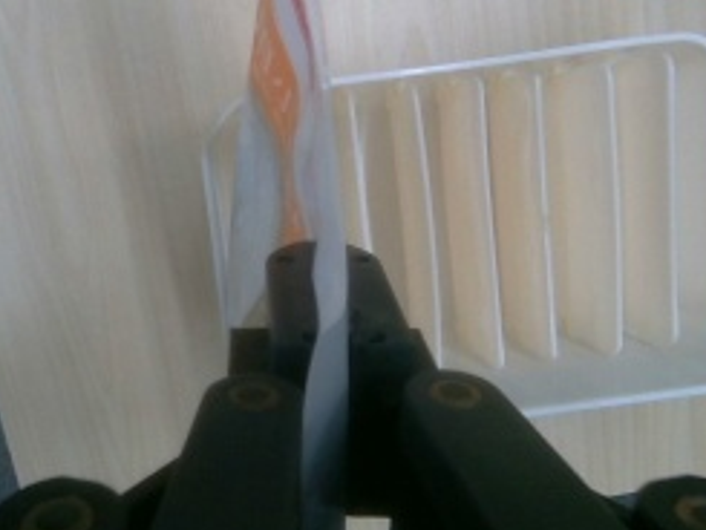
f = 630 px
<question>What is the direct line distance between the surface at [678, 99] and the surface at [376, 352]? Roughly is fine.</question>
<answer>10 inches</answer>
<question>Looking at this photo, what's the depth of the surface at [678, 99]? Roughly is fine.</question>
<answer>11 inches</answer>
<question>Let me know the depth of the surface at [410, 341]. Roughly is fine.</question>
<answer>3 inches</answer>
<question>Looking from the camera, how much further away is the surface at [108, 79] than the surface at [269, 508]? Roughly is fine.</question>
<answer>10 inches</answer>
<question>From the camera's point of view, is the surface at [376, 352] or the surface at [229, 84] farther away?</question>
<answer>The surface at [229, 84]</answer>
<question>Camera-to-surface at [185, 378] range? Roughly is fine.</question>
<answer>13 inches</answer>
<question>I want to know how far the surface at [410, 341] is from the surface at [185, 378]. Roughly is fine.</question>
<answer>11 inches</answer>
